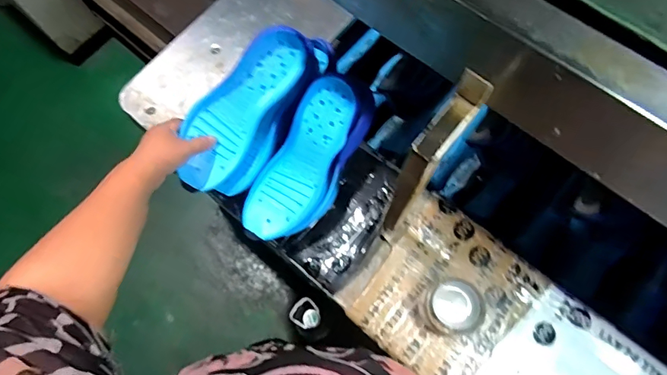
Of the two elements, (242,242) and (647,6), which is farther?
(242,242)

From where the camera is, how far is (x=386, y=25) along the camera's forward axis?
410mm

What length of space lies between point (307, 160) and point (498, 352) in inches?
15.91

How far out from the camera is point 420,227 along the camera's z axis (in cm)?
72.3

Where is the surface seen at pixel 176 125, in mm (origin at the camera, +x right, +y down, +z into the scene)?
(-229, -90, 612)

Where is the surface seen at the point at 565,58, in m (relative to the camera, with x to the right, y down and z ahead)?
(0.166, -0.094, 0.325)

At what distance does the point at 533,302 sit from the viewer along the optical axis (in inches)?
27.26

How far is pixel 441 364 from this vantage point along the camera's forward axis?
2.184 feet

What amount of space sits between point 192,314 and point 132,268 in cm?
24.5

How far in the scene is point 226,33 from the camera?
0.84 m

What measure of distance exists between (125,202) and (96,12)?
1446 millimetres

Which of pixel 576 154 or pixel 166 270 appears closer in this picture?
pixel 576 154

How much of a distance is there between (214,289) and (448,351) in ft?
3.04

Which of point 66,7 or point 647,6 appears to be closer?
point 647,6

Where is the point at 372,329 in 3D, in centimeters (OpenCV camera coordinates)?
(5.7, 21.9, 67.8)

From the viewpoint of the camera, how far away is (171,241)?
1.42 meters

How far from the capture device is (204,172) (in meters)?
0.61

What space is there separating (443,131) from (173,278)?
1222 millimetres

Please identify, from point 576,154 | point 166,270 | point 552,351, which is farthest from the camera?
point 166,270

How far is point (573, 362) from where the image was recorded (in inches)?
26.45

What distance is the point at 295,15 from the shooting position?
0.85 m

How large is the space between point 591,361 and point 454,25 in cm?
56.7

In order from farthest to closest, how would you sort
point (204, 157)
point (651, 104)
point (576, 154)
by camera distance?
point (204, 157) → point (576, 154) → point (651, 104)
